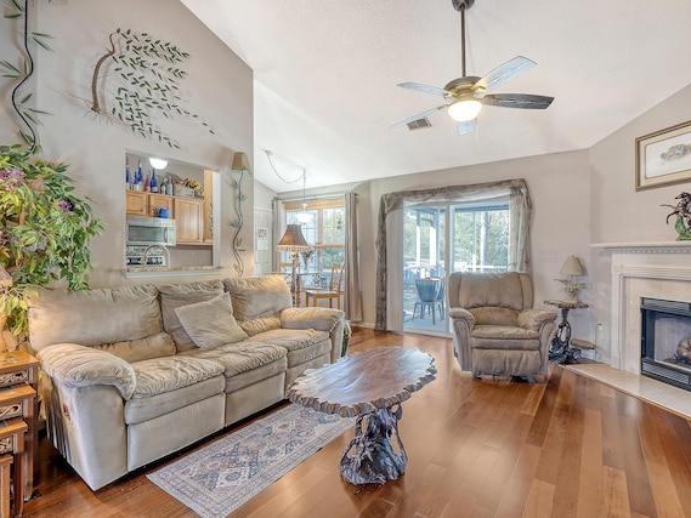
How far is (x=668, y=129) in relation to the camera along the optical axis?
10.4ft

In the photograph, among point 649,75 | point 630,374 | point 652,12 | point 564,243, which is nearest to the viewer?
point 652,12

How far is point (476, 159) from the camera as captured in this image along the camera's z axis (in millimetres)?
4670

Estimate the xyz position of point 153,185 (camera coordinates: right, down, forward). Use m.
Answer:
(-2.45, -0.95, 4.61)

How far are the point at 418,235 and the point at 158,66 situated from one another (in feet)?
12.6

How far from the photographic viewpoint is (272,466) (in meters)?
2.08

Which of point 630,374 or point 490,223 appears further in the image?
point 490,223

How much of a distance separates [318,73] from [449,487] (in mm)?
3663

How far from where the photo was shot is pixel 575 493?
5.90 ft

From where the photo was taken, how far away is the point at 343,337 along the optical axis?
372cm

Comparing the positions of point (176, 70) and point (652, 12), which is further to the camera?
point (176, 70)

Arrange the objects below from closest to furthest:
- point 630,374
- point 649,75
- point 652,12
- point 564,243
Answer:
point 652,12 < point 649,75 < point 630,374 < point 564,243

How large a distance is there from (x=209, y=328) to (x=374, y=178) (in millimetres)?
3679

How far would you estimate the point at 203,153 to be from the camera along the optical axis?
11.6 ft

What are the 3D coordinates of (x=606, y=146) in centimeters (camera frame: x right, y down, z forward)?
(285, -123, 379)

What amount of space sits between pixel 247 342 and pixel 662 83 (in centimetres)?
420

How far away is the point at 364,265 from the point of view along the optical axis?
5802 mm

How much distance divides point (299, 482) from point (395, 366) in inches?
32.5

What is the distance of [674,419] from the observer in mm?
2589

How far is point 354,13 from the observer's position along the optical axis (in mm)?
2880

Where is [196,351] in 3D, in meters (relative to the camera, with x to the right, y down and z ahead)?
(-1.16, 0.72, 2.79)

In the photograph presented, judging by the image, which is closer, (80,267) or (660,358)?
(80,267)

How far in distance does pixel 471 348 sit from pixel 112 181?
3.49m
